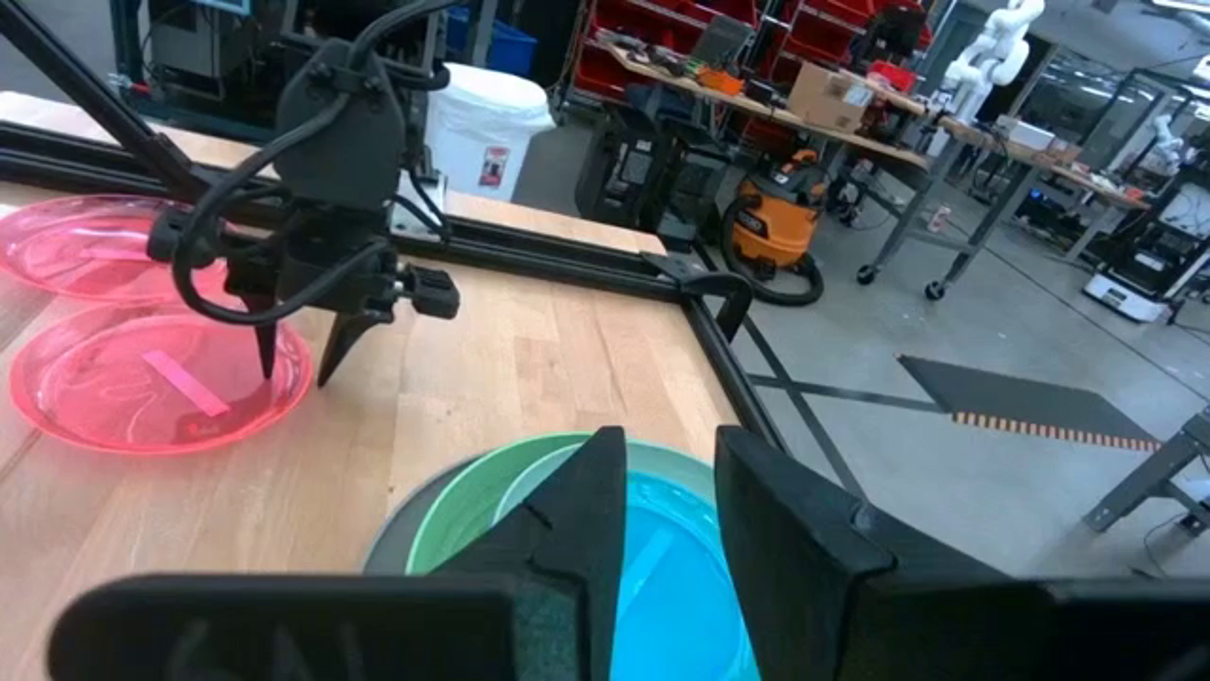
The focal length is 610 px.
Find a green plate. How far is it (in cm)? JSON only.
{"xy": [460, 513], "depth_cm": 33.8}
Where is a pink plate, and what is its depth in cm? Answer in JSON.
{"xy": [137, 381], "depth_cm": 37.9}
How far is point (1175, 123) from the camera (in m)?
4.238
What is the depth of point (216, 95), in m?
2.484
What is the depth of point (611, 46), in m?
2.991
